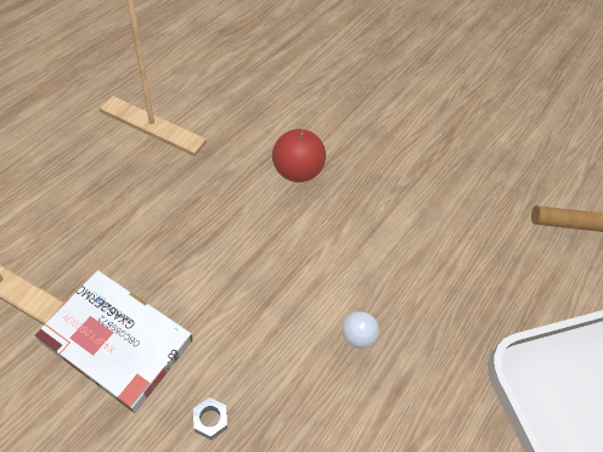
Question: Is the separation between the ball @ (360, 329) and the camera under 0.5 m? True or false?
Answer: False.

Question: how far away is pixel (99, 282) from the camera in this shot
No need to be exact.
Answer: I'd estimate 0.61 m.

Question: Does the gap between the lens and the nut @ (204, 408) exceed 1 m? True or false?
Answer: False.

